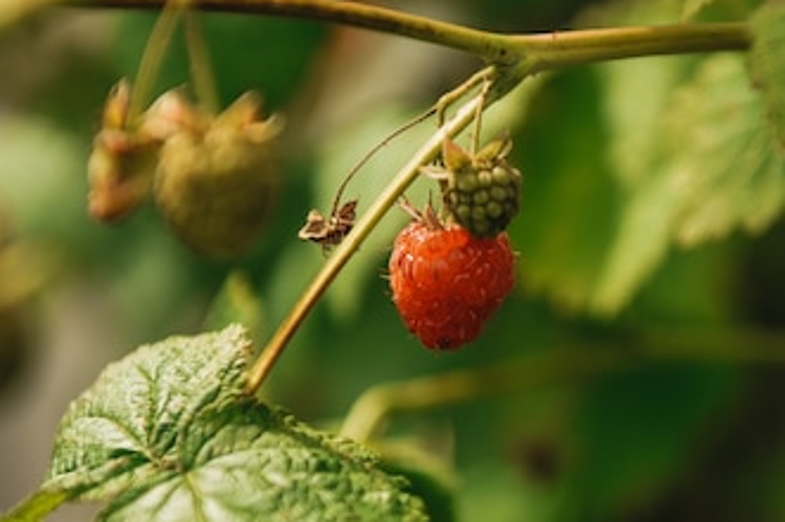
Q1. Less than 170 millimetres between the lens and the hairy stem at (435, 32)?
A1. No.

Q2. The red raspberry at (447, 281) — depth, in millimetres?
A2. ~329 millimetres.

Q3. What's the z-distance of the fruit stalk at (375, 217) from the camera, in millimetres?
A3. ~313 millimetres.

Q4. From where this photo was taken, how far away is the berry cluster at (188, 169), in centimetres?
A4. ~35 centimetres.

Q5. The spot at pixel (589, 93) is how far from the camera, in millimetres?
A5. ~474 millimetres.

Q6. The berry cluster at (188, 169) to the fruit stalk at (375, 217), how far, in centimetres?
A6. ~5 centimetres.

